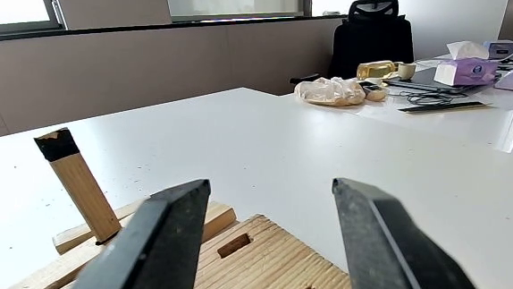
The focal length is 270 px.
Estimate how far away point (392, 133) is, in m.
0.532
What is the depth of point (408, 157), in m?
0.438
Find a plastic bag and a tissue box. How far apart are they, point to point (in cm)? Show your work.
Plastic bag: at (329, 89), depth ≈ 72.9 cm
Tissue box: at (469, 72), depth ≈ 75.2 cm
Offset in the image plane ≈ 39.6 cm
Depth offset = 75.2 - 72.9 = 2.3 cm
Total distance = √(offset in the image plane² + depth offset²) = √(39.6² + 2.3²) = 39.7 cm
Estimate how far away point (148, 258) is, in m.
0.062
